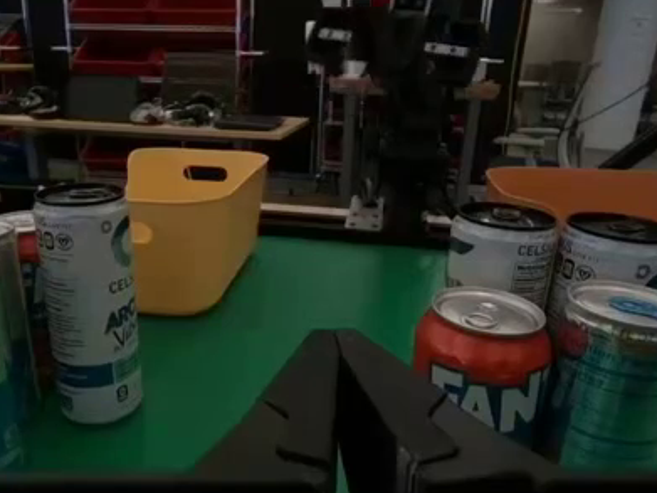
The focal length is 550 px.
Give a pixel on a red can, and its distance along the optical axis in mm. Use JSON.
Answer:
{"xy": [478, 376], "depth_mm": 257}

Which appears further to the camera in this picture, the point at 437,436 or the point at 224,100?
the point at 224,100

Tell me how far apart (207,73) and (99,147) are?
93.3 cm

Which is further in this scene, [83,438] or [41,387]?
[41,387]

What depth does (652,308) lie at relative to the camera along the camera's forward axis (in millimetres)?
259

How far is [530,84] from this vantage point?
4369mm

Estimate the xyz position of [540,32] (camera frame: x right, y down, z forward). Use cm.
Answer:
(160.5, -163.0, 434.7)

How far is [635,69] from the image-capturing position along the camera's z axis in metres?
4.294

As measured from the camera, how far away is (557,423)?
0.280m

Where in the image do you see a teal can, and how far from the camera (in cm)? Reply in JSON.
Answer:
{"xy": [612, 394], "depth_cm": 25.4}

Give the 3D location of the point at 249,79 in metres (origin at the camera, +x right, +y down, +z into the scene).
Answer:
(-0.519, -1.076, 3.521)

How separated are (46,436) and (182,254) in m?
0.192

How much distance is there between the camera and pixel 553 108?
430.3 cm

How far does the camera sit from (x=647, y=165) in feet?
2.409

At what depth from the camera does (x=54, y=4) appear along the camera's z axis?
3846 mm

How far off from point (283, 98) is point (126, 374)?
3450 mm

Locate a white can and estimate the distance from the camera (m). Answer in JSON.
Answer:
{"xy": [93, 308], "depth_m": 0.324}

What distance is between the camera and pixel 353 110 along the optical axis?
2838mm

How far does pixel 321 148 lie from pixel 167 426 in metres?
3.338

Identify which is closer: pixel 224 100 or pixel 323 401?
pixel 323 401
